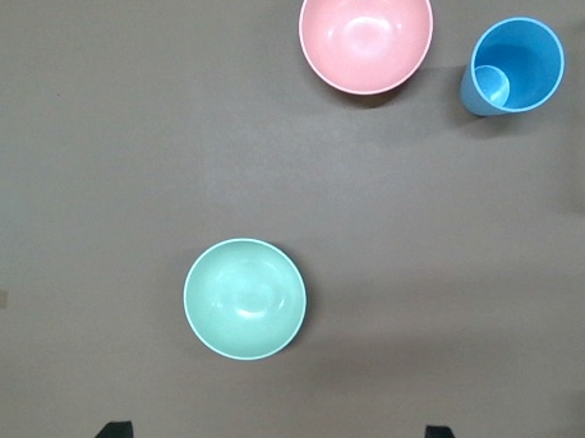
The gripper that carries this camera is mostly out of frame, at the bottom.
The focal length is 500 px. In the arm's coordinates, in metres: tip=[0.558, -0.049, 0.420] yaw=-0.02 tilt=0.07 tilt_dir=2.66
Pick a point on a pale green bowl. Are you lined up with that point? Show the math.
Pale green bowl: at (245, 299)
Where the gripper would land: (327, 276)
Gap right in the image ≈ -0.098 m
Gap up in the image ≈ -0.026 m
Image right, in the arm's axes = (cos(yaw), sin(yaw)) = (cos(-0.02), sin(-0.02)) = (1.000, -0.020)
Image up, in the arm's axes = (-sin(yaw), cos(yaw)) = (0.020, 1.000)
Move = gap right · image right + gap up · image up = -0.098 · (1.000, -0.020) + (-0.026) · (0.020, 1.000) = (-0.099, -0.024) m
Target = tip + move = (0.558, -0.049) + (-0.099, -0.024) = (0.459, -0.073) m
Distance to move = √((-0.099)² + (-0.024)²) = 0.102 m
Lined up (within 0.02 m)? 0.102 ≥ 0.02, so no
